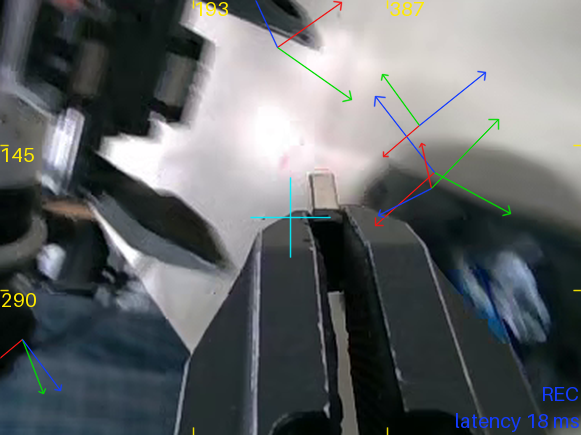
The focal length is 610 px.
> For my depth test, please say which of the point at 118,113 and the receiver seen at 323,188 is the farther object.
The point at 118,113
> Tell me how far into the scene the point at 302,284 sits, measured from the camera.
7.2cm
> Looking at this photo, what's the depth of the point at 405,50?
25.2cm
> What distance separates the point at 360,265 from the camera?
7.9cm
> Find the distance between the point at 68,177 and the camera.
21.2cm
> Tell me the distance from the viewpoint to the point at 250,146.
34.0cm
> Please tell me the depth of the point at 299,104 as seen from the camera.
30.9cm
